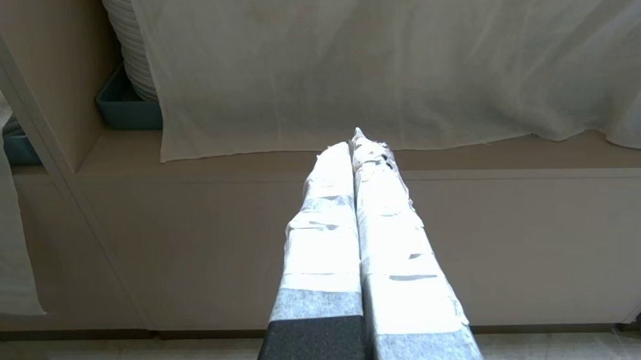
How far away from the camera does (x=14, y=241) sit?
19.86 inches

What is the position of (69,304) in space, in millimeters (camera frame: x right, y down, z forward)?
(-388, 193, 638)

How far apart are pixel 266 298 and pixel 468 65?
0.42 metres

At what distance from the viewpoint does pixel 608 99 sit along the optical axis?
1.615ft

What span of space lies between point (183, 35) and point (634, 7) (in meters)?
0.48

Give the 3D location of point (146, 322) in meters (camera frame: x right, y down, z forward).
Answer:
(-0.285, 0.234, 0.678)

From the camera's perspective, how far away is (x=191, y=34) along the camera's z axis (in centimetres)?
44.5

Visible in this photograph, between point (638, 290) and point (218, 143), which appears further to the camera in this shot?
point (638, 290)

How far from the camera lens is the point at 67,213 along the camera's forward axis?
506mm

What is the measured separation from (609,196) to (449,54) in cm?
26.1

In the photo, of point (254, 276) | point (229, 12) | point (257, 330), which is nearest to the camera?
point (229, 12)

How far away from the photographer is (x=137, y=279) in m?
0.60

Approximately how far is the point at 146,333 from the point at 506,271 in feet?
1.96

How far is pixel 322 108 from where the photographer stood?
0.50 meters

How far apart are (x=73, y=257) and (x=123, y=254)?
2.76 inches

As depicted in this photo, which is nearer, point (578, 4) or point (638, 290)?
point (578, 4)

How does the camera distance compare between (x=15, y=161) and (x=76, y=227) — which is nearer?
(x=15, y=161)

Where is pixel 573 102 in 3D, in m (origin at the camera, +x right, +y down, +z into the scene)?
(0.302, -0.092, 0.496)

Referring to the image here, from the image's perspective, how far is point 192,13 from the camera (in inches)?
17.01

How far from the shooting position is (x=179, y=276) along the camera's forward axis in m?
0.59

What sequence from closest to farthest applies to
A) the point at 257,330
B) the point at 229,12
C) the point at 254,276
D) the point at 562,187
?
the point at 229,12, the point at 562,187, the point at 254,276, the point at 257,330

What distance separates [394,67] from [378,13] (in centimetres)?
6.1

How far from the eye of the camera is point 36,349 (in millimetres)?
738
